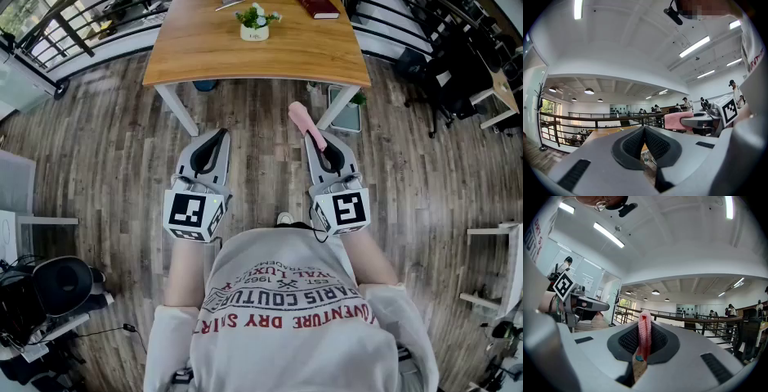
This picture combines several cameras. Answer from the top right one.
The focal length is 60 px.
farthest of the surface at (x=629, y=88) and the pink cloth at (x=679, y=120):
surface at (x=629, y=88)
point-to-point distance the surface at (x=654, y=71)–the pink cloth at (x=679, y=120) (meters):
2.62
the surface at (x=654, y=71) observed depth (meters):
2.45
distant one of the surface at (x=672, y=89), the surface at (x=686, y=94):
surface at (x=686, y=94)
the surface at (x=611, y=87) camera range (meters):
5.13
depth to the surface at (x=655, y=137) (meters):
0.07
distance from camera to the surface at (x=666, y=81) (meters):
2.71
